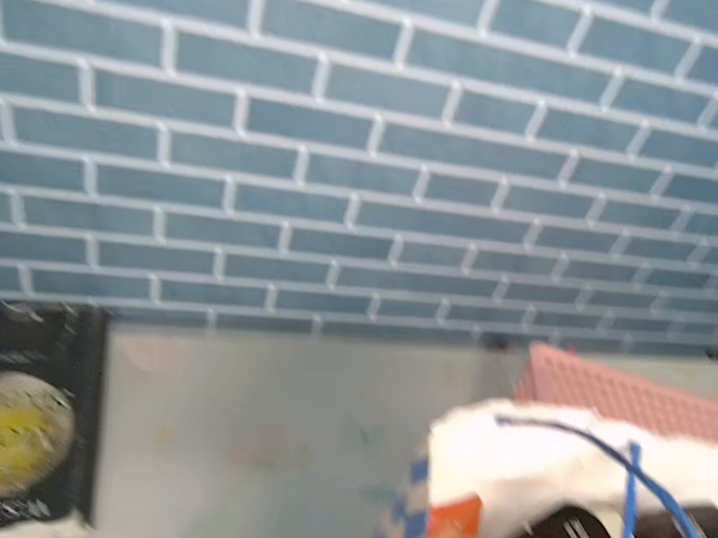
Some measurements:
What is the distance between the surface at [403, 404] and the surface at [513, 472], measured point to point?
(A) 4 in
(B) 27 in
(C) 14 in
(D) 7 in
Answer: C
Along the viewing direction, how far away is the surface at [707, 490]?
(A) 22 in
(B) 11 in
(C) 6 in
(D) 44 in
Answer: B
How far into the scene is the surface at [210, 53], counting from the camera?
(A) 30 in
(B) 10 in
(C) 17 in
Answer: C
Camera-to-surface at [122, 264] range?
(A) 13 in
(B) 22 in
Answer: B
